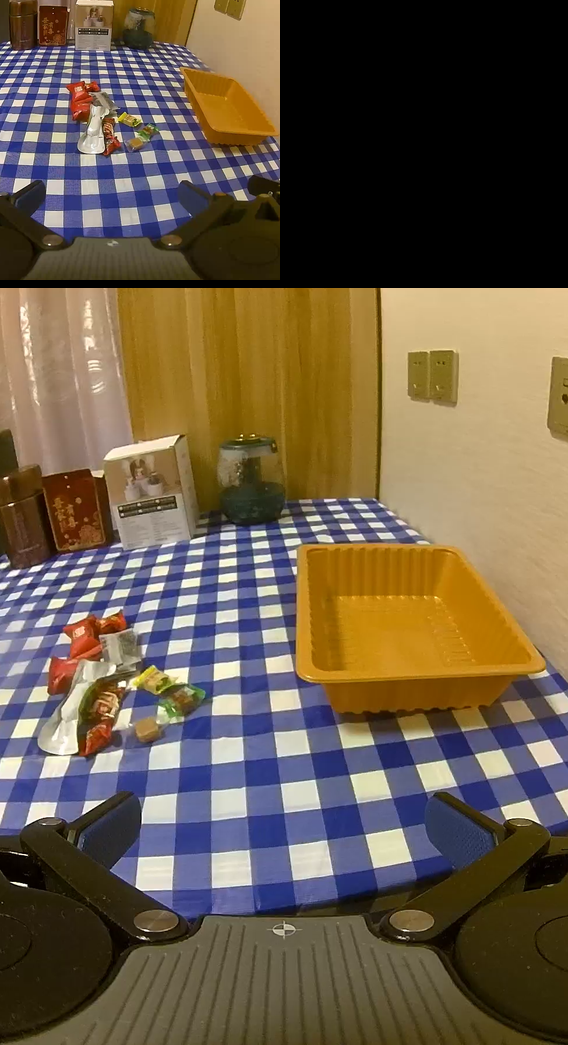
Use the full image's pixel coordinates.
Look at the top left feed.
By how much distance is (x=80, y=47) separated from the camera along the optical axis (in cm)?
67.9

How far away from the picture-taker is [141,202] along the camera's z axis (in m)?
0.309

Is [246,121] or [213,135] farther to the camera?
[246,121]

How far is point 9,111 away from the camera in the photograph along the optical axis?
384mm

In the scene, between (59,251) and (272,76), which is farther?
(272,76)

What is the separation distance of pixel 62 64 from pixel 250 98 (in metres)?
0.588

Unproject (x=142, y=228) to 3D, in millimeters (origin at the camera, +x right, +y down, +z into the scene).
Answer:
(7, 129, 278)

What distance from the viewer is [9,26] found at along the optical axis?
0.552 m

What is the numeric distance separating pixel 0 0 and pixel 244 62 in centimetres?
111.4

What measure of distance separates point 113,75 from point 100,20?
238mm

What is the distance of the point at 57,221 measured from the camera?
0.836 ft

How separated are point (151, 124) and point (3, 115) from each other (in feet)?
1.098

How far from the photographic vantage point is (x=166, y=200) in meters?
0.320

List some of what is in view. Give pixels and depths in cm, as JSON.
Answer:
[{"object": "brown canister", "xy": [23, 25], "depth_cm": 55.7}, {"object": "empty orange tray", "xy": [226, 107], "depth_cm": 58.1}, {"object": "amber candy", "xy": [136, 144], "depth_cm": 38.4}, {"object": "red tin", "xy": [52, 25], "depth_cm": 61.1}, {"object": "yellow-green sweet", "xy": [131, 119], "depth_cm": 43.3}, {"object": "white box", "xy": [93, 25], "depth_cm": 62.7}]

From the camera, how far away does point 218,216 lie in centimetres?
7.8

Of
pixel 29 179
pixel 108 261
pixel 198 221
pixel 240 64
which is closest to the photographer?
pixel 108 261

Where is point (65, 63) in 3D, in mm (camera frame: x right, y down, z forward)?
(-236, -249, 591)

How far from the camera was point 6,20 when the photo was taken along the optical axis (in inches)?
29.64
